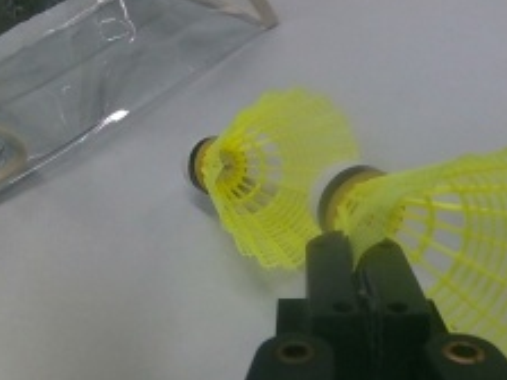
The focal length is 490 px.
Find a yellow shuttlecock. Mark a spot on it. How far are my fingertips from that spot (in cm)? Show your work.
Where the fingertips would meet: at (344, 270), depth ≈ 11.2 cm
Yellow shuttlecock: at (256, 166), depth ≈ 20.9 cm
Ahead = object depth − fingertip depth = 20.9 − 11.2 = 9.7 cm
Right of the fingertips ≈ -2.9 cm
Down from the fingertips ≈ -3.8 cm
Total distance = √(ahead² + right² + down²) = √(9.7² + (-2.9)² + (-3.8)²) = 10.8 cm
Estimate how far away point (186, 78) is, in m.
0.31
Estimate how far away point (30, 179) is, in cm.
28.3
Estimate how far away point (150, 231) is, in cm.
22.9
